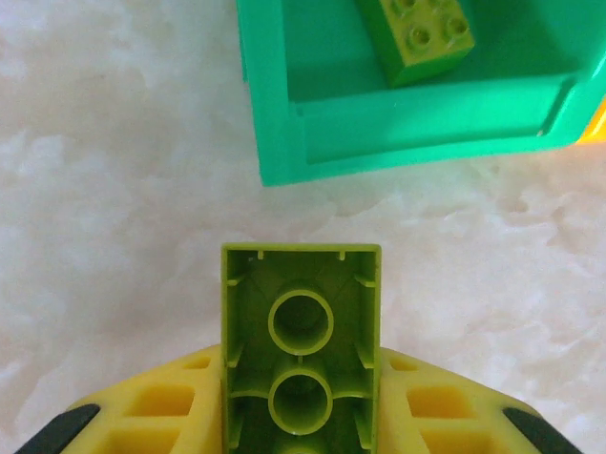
Q: how far is it the surface at <59, 118> to the surface at <155, 138>
[centimetres] Answer in a sentence.
A: The distance separating the surface at <59, 118> and the surface at <155, 138> is roughly 4.0 centimetres.
Q: For this image, is the surface at <106, 13> less than 30 centimetres away from the camera?
A: yep
Q: Find the distance between the surface at <155, 138> and the camera. [centimetres] Answer in a sentence.
A: The distance between the lens and the surface at <155, 138> is 15.5 centimetres.
